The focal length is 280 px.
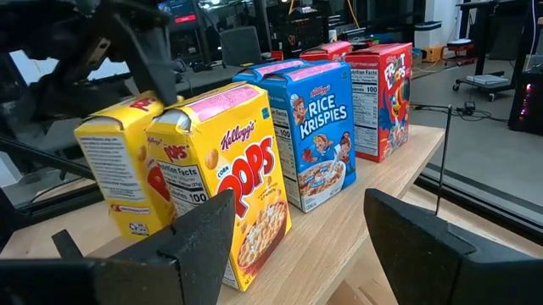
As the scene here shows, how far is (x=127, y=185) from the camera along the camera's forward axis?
0.647 ft

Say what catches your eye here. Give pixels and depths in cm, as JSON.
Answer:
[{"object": "light-wood shelf", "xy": [349, 219], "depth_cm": 26.7}]

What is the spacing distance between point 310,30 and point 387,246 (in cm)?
258.7

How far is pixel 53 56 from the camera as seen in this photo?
0.217 metres

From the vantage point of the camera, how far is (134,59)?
21.0 cm

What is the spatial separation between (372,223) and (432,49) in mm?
5607

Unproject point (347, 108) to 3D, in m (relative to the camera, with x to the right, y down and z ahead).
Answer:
(0.070, -0.045, 0.281)

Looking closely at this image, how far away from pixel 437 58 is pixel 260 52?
3.330 metres

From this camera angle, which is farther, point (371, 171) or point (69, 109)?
point (371, 171)

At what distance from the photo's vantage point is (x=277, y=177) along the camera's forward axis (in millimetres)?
232

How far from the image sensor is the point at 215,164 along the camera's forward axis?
6.80 inches

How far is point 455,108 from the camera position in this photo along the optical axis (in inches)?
117.49

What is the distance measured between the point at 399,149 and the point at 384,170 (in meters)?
0.061

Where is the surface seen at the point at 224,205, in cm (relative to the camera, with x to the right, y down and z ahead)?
(-1.7, 1.7, 8.7)

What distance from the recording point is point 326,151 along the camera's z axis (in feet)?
0.906

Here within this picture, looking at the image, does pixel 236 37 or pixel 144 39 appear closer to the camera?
pixel 144 39

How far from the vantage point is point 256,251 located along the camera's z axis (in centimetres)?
21.6

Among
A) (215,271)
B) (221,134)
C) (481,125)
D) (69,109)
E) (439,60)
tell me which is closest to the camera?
(215,271)
